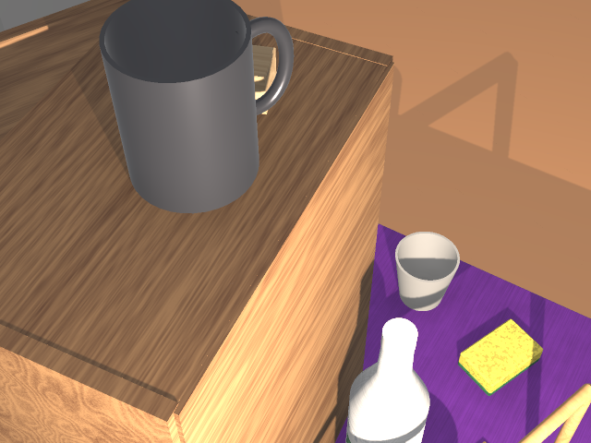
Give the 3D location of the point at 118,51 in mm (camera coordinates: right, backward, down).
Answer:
(-107, -516, -103)

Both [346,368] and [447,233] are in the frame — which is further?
[447,233]

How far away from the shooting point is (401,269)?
1.036 metres

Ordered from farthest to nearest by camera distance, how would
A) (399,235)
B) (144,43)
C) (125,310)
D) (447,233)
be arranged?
(447,233) > (399,235) > (144,43) > (125,310)

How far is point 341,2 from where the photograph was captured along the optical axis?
2.518 meters

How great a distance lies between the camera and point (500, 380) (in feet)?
3.275

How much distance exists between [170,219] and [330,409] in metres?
0.402

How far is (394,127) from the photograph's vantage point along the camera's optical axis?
2173mm

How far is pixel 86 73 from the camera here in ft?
2.082

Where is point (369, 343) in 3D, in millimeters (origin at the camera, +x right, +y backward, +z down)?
(93, -1061, 153)

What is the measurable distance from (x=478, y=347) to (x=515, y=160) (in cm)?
115.9

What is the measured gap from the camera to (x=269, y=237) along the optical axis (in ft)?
1.745

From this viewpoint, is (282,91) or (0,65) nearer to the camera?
(282,91)

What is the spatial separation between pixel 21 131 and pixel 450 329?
2.122 ft

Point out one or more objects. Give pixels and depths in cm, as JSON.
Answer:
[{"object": "mug", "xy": [193, 117], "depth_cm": 48.3}, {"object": "sponge", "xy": [500, 356], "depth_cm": 101.7}]

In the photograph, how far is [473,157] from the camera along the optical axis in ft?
6.902

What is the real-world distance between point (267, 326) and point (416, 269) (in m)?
0.584

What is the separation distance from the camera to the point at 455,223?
196.7 centimetres
